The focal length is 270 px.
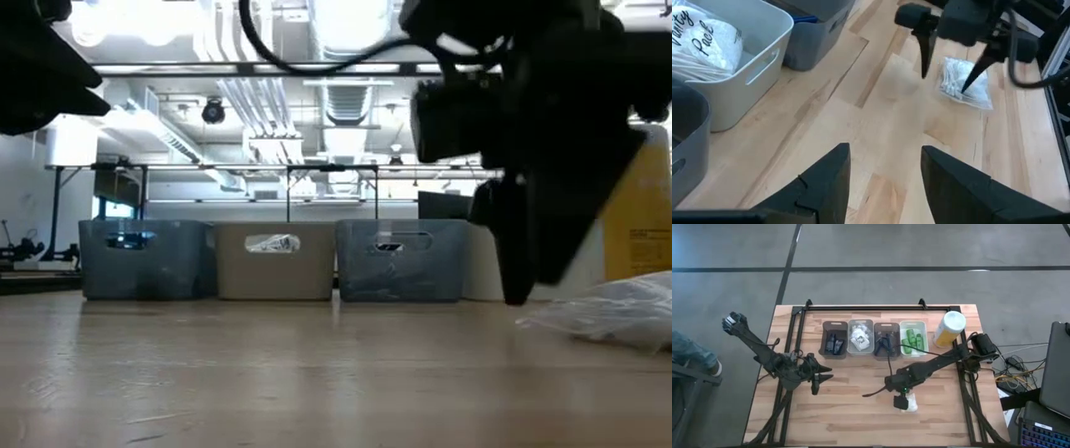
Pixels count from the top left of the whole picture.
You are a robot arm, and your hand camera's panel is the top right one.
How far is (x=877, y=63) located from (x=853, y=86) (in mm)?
79

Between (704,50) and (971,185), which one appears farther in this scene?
(704,50)

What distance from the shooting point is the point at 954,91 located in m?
0.440

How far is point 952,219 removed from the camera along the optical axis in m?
0.079

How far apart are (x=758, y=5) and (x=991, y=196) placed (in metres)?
0.311

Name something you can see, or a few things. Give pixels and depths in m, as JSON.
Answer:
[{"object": "packet", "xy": [954, 80], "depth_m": 0.453}]

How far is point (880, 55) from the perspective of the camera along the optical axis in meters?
0.443

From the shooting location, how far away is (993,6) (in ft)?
1.015

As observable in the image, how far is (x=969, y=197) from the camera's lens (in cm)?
6.8

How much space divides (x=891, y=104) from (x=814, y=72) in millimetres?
116

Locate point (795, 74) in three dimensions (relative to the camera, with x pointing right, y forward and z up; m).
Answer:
(-0.101, 0.351, 0.050)

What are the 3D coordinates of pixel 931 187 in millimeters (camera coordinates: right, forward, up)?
(21, 95, -27)

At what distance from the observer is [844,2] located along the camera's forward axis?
1.328 feet

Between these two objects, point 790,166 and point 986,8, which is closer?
point 790,166

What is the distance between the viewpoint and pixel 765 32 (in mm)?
312

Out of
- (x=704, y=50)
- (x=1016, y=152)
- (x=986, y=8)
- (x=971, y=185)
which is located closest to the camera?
(x=971, y=185)

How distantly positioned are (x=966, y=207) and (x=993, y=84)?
491 mm

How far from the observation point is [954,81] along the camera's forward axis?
45.2cm
